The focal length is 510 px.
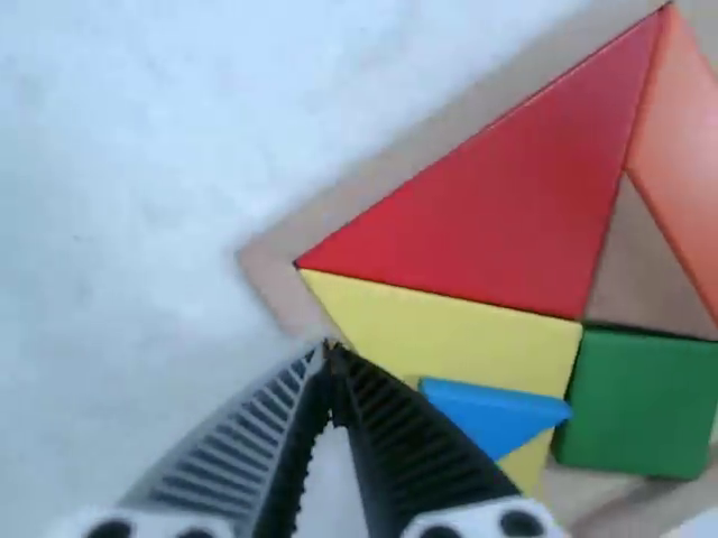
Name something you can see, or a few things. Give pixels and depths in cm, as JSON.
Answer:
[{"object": "small blue triangle", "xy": [494, 408], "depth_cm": 11.5}, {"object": "green square", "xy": [641, 399], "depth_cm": 11.6}, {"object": "red triangle", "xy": [494, 213], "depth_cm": 10.9}]

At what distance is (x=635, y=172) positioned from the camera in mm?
107

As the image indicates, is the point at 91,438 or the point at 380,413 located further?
the point at 91,438

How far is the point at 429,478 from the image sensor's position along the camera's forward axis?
8.9 cm

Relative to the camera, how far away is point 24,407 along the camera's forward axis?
0.416 feet

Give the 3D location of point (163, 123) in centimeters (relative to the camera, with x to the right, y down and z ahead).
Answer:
(-3.9, -3.0, 11.0)

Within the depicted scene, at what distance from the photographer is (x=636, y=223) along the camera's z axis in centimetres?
10.9

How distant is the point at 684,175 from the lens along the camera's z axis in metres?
0.107

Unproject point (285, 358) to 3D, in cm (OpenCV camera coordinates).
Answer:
(-1.4, 2.2, 12.0)

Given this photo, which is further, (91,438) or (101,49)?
(91,438)

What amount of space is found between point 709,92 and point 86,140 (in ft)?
0.428

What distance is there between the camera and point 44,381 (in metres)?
0.125

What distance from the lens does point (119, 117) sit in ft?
0.360

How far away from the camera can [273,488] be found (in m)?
0.087

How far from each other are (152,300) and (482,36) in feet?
0.303

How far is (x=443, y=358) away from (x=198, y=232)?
0.205 feet

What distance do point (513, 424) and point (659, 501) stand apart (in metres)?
0.046
